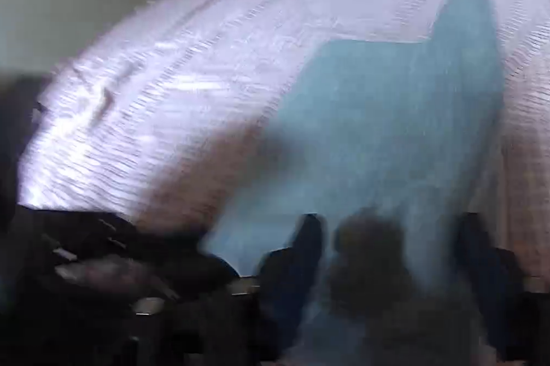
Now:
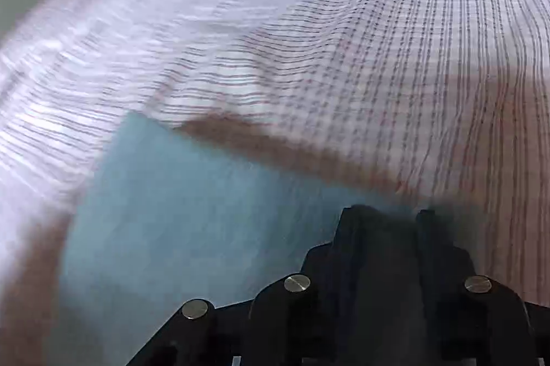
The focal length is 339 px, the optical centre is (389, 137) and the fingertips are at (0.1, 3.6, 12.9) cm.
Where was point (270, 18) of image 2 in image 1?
[378, 26]
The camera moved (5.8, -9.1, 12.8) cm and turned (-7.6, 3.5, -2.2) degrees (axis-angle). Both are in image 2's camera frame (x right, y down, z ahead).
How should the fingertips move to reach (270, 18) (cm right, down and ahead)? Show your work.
Same point in image 1: (378, 26)
Lens distortion: too large to triangulate
Estimated depth ~ 23.0 cm
Right of the camera ~ -8.8 cm
Down from the camera ~ -8.9 cm
From the fingertips = (right, down, depth) - fingertips = (-8.8, -8.9, 23.0) - (0.1, 3.6, 12.9) = (-8.9, -12.5, 10.1) cm
Between the fingers? no
